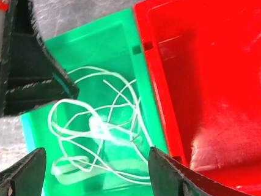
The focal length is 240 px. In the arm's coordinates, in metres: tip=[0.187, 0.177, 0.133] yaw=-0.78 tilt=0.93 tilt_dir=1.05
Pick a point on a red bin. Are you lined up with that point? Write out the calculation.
Red bin: at (223, 69)
Going straight down, the gripper lands at: (131, 142)
Gap right in the image ≈ 0.092 m
Gap up in the image ≈ 0.072 m
Image right, in the arm's axes = (cos(yaw), sin(yaw)) = (cos(-0.78), sin(-0.78)) = (0.711, -0.703)
Image up, in the arm's axes = (-sin(yaw), cos(yaw)) = (0.703, 0.711)
Move = gap right * image right + gap up * image up = 0.092 * (0.711, -0.703) + 0.072 * (0.703, 0.711) = (0.116, -0.013) m
Goal = tip + move = (0.187, 0.177) + (0.116, -0.013) = (0.303, 0.164) m
Distance to move = sqrt(0.116^2 + (-0.013)^2) = 0.117 m
Lined up (within 0.02 m)? 0.117 >= 0.02, so no
